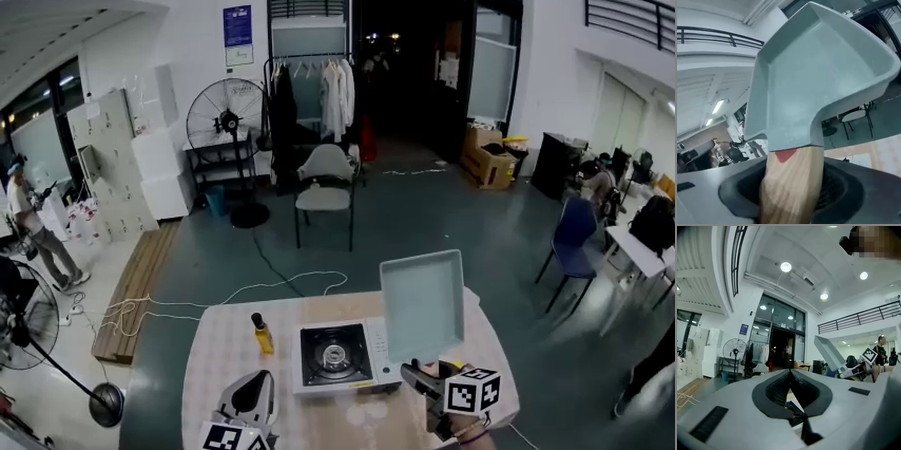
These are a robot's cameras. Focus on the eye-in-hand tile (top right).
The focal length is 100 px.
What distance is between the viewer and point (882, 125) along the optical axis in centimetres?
155.0

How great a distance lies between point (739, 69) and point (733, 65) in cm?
21.8

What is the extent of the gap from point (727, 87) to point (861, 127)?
421.7 cm

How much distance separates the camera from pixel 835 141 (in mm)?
2022

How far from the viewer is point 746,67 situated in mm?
2122

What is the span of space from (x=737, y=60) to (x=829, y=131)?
2.903 meters

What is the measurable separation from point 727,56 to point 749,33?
7.562 feet

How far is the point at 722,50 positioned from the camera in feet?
5.154

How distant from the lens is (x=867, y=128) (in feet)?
5.831

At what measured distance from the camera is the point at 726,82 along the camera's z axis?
9.160 feet

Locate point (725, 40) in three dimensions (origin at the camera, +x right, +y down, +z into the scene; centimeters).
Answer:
(-172.6, -189.2, 201.2)

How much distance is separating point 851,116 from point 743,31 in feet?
14.378

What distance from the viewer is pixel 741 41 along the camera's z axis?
247.4 centimetres

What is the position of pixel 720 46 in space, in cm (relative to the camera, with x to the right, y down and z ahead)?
(-143.4, -133.4, 155.7)

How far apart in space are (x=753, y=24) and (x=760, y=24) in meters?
0.431

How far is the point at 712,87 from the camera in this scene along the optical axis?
2375 mm

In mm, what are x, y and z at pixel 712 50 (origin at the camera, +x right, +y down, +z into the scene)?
(-1461, -1135, 1402)

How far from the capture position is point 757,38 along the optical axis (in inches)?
129.83
